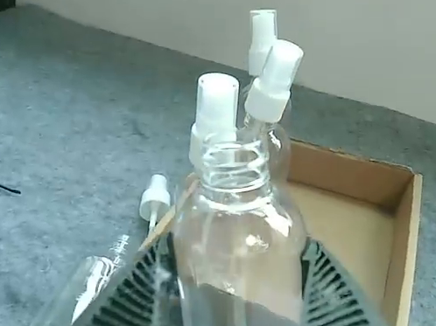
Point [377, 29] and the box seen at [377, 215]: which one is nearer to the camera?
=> the box seen at [377, 215]
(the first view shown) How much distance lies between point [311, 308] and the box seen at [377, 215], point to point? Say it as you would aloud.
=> twenty-four centimetres
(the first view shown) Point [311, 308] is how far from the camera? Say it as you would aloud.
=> nine centimetres
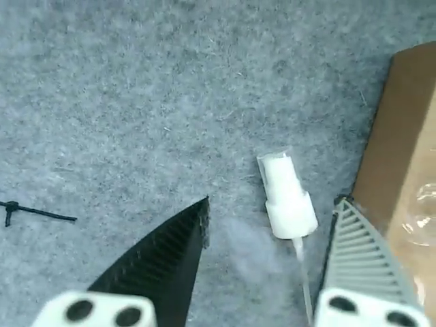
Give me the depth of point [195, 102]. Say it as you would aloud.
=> fifteen centimetres
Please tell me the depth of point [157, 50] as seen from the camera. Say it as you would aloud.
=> fifteen centimetres
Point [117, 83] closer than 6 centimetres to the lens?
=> no
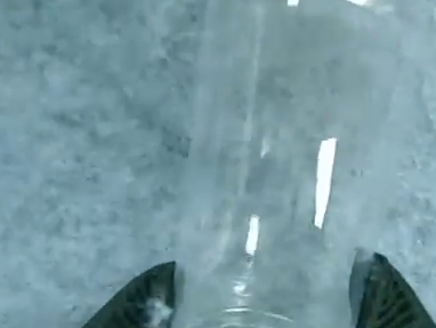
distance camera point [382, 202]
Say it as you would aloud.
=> thirteen centimetres
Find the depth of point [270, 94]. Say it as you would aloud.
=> thirteen centimetres
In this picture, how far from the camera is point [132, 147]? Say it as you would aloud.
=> thirteen centimetres
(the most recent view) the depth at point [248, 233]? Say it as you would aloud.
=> thirteen centimetres
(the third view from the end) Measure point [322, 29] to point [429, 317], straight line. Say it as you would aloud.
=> thirty-two centimetres
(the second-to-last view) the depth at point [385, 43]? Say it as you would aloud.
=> fourteen centimetres
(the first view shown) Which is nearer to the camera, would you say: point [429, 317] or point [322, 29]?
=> point [429, 317]
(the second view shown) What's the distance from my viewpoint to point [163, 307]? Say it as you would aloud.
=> eight centimetres
